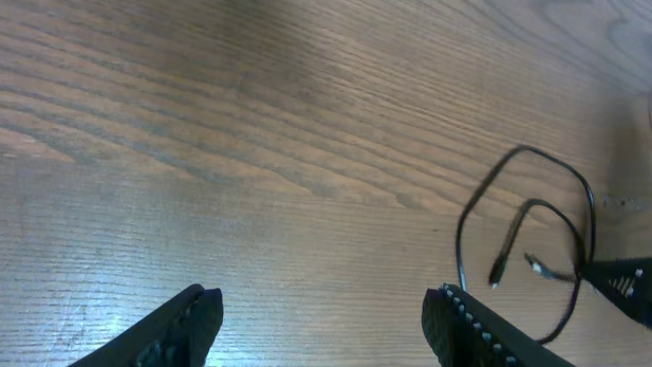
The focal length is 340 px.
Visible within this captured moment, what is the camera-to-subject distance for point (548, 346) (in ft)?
1.271

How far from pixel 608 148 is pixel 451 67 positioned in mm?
267

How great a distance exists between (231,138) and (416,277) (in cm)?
20.4

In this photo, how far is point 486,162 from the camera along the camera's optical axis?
350 mm

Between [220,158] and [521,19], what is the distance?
35.5 centimetres

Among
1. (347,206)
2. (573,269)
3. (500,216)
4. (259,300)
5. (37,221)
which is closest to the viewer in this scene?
(37,221)

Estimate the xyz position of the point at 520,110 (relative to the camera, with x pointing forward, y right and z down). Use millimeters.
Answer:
(371, 211, -79)

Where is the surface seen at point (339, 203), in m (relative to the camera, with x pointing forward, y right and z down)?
(0.285, 0.011, 0.017)

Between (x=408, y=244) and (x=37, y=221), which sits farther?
(x=408, y=244)

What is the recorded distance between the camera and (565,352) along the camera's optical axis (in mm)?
399

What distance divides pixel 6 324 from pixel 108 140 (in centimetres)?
12.2

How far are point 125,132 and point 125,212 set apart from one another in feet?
0.171

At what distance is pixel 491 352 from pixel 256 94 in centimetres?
23.2

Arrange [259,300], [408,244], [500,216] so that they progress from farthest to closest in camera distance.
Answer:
[500,216]
[408,244]
[259,300]

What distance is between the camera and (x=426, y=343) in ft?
1.047

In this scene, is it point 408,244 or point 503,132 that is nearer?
point 408,244

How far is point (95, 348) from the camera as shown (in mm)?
216

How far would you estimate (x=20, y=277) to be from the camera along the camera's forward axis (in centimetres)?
20.2

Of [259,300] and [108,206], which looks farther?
[259,300]

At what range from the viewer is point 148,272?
0.229m

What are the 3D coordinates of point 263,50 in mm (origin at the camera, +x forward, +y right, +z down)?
(260, -47, -101)

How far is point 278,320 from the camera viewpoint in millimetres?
264

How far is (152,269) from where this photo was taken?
0.229 m
